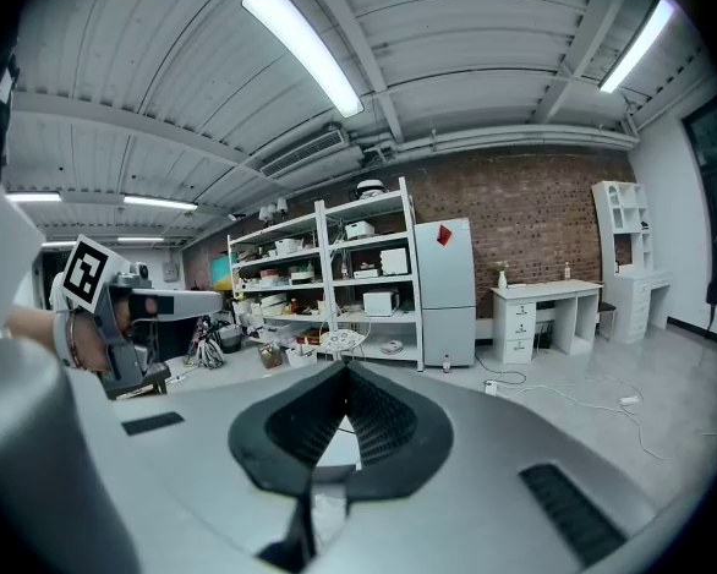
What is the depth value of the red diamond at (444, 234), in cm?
The red diamond at (444, 234) sits about 162.7 cm away.
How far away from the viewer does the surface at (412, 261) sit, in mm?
Somewhere near 1721 mm.
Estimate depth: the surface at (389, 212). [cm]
Looks like 229.8 cm.
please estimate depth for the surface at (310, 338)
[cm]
Looks like 244.3 cm.
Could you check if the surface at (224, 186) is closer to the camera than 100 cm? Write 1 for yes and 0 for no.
0
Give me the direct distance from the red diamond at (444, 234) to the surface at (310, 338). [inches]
It comes to 81.4 in.
